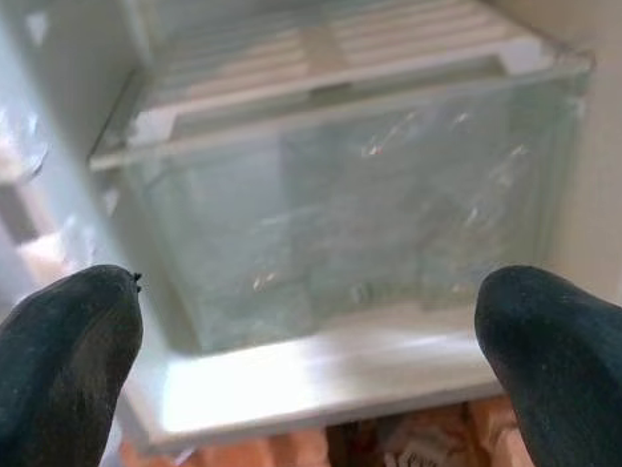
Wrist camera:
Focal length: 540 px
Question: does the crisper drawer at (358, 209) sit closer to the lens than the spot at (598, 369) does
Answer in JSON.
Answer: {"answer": false}

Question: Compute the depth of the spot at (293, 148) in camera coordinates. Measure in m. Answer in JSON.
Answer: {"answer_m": 0.420}

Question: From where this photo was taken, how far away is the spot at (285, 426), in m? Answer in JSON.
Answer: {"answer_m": 0.474}

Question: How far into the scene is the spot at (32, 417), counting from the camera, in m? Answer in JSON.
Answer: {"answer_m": 0.058}

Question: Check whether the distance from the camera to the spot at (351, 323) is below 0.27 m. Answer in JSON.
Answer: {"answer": false}

